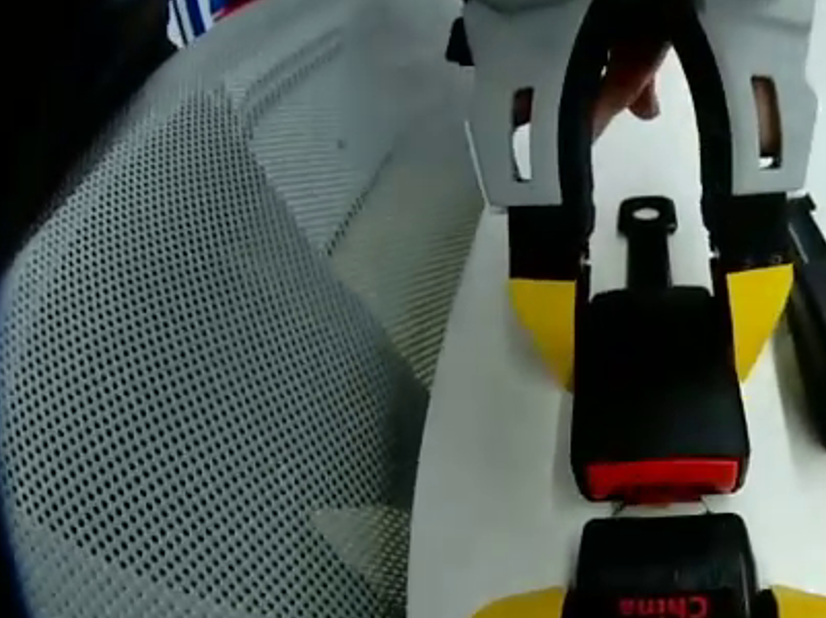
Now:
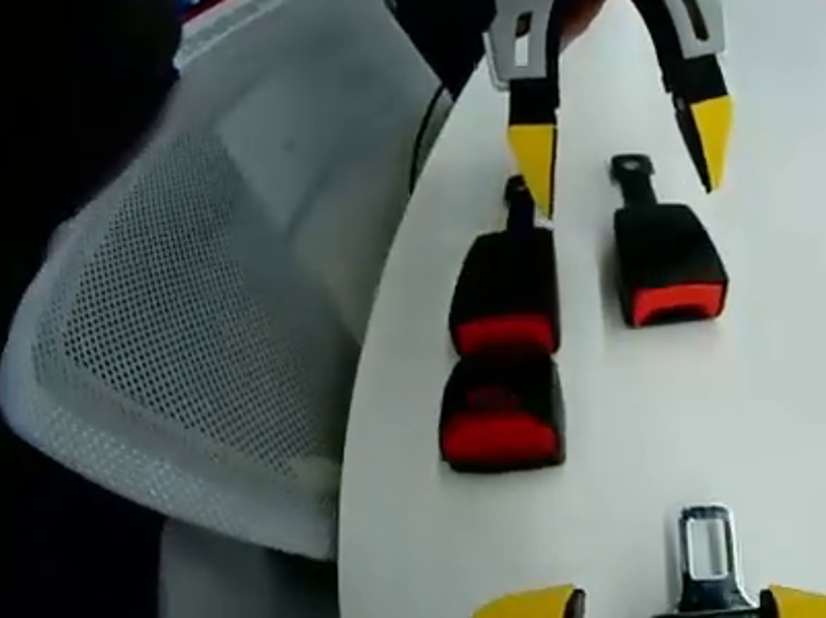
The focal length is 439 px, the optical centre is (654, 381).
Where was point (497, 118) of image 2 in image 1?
hidden
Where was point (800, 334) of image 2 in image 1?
out of view
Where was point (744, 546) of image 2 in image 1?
out of view
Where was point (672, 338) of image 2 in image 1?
out of view
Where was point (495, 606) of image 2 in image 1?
on the gripper
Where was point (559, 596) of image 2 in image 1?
on the gripper
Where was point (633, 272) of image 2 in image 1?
out of view
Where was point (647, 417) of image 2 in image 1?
out of view
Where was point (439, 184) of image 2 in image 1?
hidden
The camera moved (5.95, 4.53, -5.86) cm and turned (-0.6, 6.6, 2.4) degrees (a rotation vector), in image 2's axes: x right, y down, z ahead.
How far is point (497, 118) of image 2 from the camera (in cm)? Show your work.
Match in image 1: hidden, so can't triangulate
Depth ≈ 33.5 cm
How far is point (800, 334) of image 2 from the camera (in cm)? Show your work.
Match in image 1: out of view, so can't triangulate
Depth ≈ 23.4 cm
